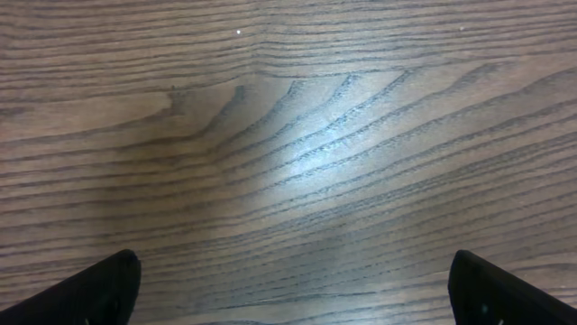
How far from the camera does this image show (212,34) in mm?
156

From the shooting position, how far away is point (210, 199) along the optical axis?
0.524 ft

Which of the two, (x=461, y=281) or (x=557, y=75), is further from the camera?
(x=557, y=75)

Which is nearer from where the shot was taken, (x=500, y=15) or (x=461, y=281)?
(x=461, y=281)

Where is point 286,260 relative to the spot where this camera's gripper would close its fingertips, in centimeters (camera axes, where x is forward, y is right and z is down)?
(6.9, -0.1, 2.1)

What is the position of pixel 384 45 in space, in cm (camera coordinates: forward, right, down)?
(16.4, 5.3, -6.6)

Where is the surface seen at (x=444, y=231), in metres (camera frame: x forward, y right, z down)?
(0.171, 0.091, 0.040)

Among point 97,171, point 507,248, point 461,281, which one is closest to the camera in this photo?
point 461,281

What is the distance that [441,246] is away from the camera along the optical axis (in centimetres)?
17.2

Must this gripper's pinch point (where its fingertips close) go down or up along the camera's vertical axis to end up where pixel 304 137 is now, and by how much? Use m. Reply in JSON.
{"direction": "up", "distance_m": 0.048}

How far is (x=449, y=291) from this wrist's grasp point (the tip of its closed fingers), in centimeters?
5.0

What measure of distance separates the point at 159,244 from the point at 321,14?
0.504 feet

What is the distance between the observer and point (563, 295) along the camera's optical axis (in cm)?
17.9

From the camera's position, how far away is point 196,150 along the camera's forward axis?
0.519ft

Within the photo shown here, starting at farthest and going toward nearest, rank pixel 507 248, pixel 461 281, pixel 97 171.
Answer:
pixel 507 248
pixel 97 171
pixel 461 281

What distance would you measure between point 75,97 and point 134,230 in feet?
0.252

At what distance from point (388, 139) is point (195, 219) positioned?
11.6 centimetres

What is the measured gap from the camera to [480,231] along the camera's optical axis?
173 mm

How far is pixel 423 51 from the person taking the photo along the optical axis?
0.544ft

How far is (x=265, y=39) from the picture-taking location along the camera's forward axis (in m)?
0.159

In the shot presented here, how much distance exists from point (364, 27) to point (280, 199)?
106 mm

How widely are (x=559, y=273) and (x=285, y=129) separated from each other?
190 millimetres

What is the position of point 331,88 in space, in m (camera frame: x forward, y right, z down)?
(0.163, 0.023, -0.041)

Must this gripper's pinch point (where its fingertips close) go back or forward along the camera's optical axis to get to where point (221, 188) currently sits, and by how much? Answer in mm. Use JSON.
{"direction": "forward", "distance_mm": 65}

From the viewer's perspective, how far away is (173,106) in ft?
0.513

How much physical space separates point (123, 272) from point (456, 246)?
173 millimetres
